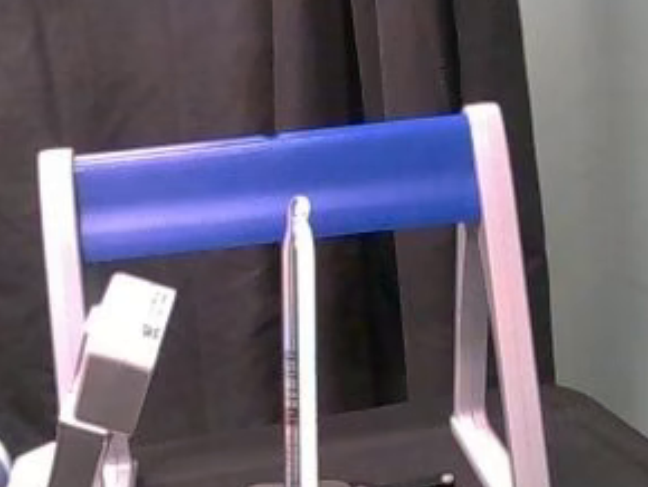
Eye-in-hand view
How far back from the lens is the point at (157, 16)? Reply in plain English. Estimated at 117.3 centimetres.
depth from camera for the point at (403, 291)
Reply in plain English. Around 96.3 centimetres.
Is the point at (12, 121) nearer to the camera than the point at (70, 184), or the other way round? Reply in plain English. The point at (70, 184) is nearer.
I'd like to know how much farther the point at (287, 54) is than the point at (403, 52) from where the camera is. Reply in plain English. The point at (287, 54) sits 16.0 centimetres further back.
Is the separation between the point at (358, 159) and the camera under 70 centimetres? Yes or no? Yes
Not the pixel distance, the real one: how far is the point at (12, 121) from the point at (70, 184)? Reply in plain English. My estimate is 76.4 centimetres.
